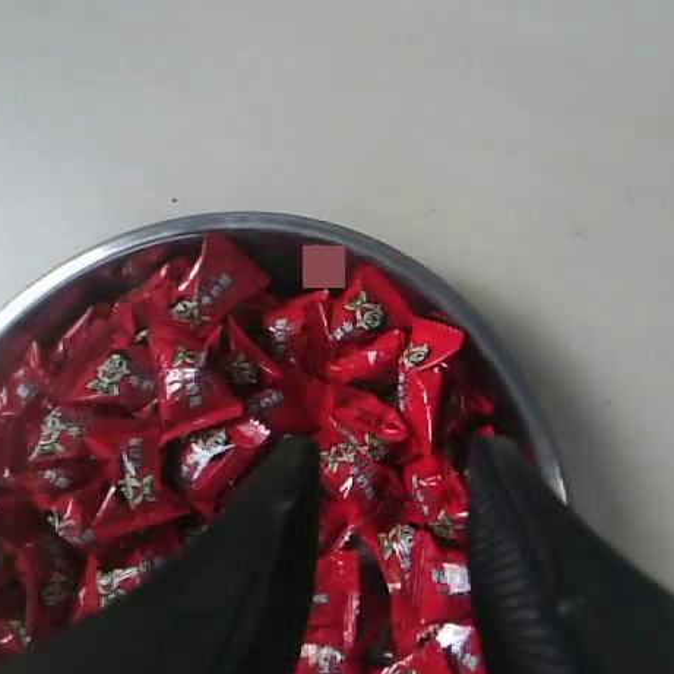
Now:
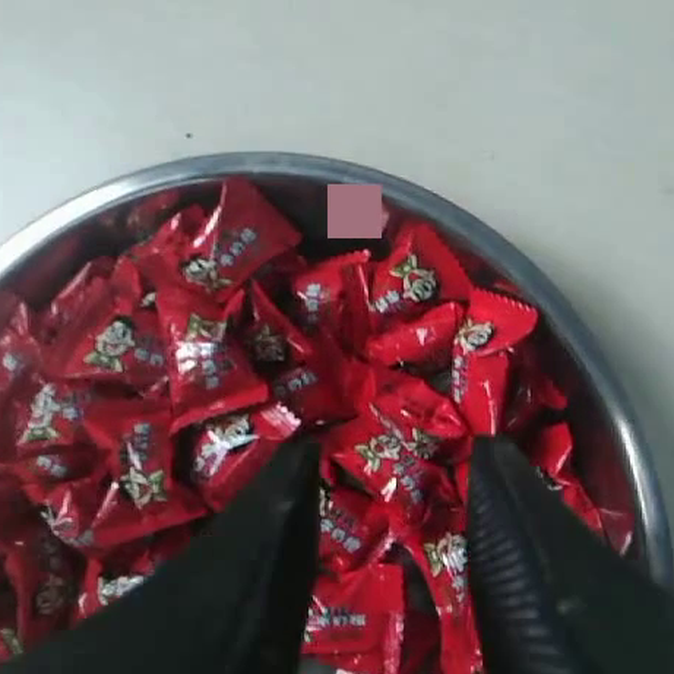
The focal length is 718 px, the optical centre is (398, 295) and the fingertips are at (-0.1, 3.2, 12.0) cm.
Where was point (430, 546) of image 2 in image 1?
[382, 535]
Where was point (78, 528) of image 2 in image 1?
[80, 528]
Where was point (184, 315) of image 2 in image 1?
[172, 347]
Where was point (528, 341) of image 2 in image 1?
[458, 358]
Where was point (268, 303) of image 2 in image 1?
[242, 335]
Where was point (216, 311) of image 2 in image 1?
[199, 343]
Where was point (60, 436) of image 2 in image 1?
[66, 450]
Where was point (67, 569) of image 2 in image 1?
[70, 566]
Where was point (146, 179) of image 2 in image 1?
[140, 236]
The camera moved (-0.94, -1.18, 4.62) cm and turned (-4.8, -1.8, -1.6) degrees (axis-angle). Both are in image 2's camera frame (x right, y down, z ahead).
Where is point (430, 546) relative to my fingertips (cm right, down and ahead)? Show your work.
In image 1: (382, 535)
Lens distortion: small
Corrected for the turn = (382, 535) rotated by (4.8, 1.8, 1.6) degrees = (399, 470)
Shift in y = 470 − 546 = -76 px
Pixels from centre = 470 − 295 = 175 px
Depth = (focal length × move down − pixels from centre × move ahead) ÷ shift = (718 × (-1.18) − 175 × 4.62) ÷ (-76) = (-847.24 − 808.5) ÷ (-76) = -1655.74 ÷ (-76) = 21.8 cm
Right of the camera = (x − centre x) × depth ÷ focal length = (430 − 398) × 21.8 ÷ 718 = 1.0 cm
Down from the camera = (y − centre y) × depth ÷ focal length = (546 − 295) × 21.8 ÷ 718 = 7.6 cm
From the fingertips = (right, down, depth) − fingertips = (1.0, 7.6, 21.8) − (-0.1, 3.2, 12.0) = (1.1, 4.4, 9.8) cm
Between the fingers? no
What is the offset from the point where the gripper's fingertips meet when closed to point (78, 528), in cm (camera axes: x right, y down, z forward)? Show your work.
In image 1: (80, 528)
Lens distortion: small
Corrected for the turn = (80, 528) rotated by (4.8, 1.8, 1.6) degrees = (108, 452)
Shift in y = 452 − 528 = -76 px
Pixels from centre = 452 − 295 = 157 px
Depth = (focal length × move down − pixels from centre × move ahead) ÷ shift = (718 × (-1.18) − 157 × 4.62) ÷ (-76) = (-847.24 − 725.34) ÷ (-76) = -1572.58 ÷ (-76) = 20.7 cm
Right of the camera ≈ -9.1 cm
Down from the camera ≈ 6.6 cm
From the fingertips = (right, down, depth) − fingertips = (-9.1, 6.6, 20.7) − (-0.1, 3.2, 12.0) = (-9.0, 3.4, 8.7) cm
Between the fingers? no
